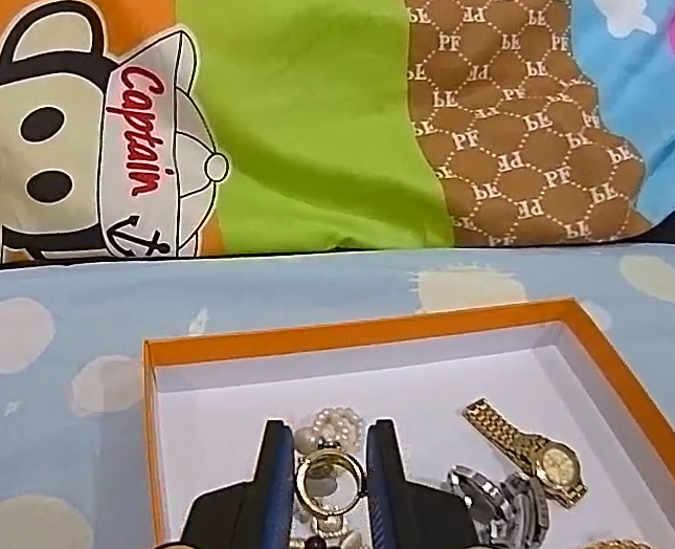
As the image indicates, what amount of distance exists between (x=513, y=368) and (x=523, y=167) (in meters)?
0.157

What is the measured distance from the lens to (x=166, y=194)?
36.7 centimetres

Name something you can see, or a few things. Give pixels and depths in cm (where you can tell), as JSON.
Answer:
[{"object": "gold ring", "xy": [323, 485]}, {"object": "silver watch", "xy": [499, 504], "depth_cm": 22.8}, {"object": "gold watch", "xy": [541, 451], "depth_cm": 25.3}]

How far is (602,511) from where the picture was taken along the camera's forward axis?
242 millimetres

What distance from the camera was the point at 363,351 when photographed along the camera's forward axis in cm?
28.8

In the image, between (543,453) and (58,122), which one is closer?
(543,453)

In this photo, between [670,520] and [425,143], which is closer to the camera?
[670,520]

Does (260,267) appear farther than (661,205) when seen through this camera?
No

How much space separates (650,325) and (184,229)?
27.8cm

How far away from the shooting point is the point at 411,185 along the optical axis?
39.2cm

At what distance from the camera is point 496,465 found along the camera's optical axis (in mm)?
258

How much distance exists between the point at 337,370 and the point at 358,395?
0.015m

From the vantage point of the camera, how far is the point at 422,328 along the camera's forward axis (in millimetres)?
291

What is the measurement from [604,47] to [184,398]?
402 millimetres

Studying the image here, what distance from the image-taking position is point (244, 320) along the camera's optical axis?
12.37 inches

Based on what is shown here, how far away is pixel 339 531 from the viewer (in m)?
0.224

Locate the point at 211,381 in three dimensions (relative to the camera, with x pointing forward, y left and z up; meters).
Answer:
(0.273, 0.054, -0.046)

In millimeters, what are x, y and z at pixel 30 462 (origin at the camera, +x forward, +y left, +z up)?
(233, 124, -76)
